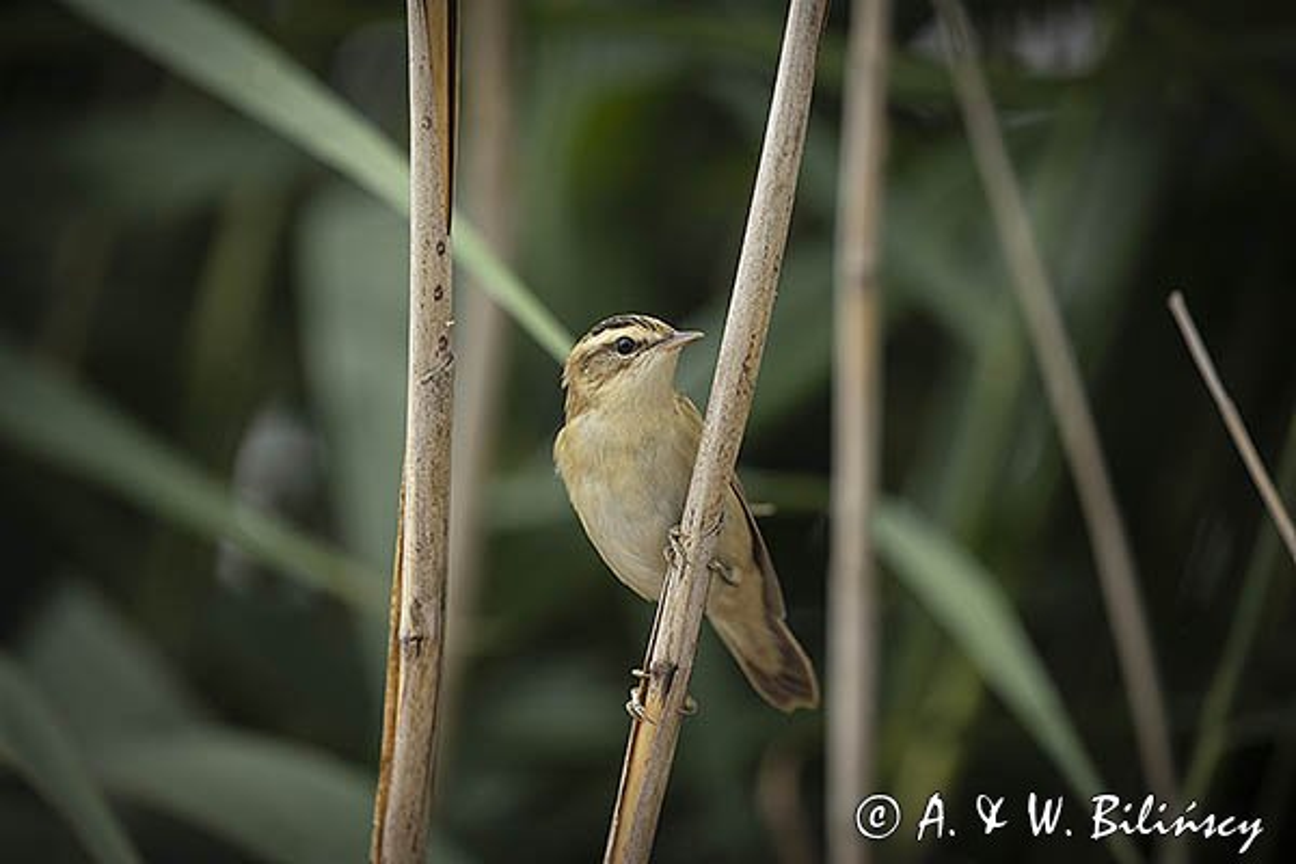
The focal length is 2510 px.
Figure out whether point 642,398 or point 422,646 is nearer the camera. point 422,646
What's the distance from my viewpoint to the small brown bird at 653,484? around 691 millimeters
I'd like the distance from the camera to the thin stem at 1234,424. around 645 millimeters
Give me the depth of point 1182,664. around 1029 millimeters
